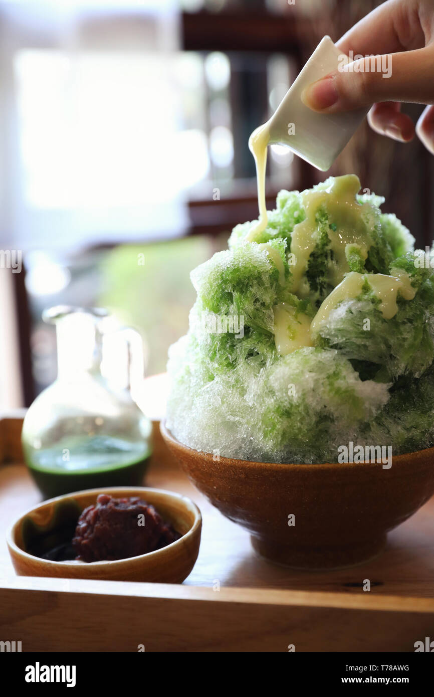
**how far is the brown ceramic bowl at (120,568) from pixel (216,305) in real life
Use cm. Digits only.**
12.4

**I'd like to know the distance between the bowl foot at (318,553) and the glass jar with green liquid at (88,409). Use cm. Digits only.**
17.6

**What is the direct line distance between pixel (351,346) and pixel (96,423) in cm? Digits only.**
19.5

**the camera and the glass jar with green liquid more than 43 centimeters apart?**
yes

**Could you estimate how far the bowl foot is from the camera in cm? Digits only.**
49.2

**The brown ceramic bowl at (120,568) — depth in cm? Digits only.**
45.8

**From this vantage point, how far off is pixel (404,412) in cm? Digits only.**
47.0

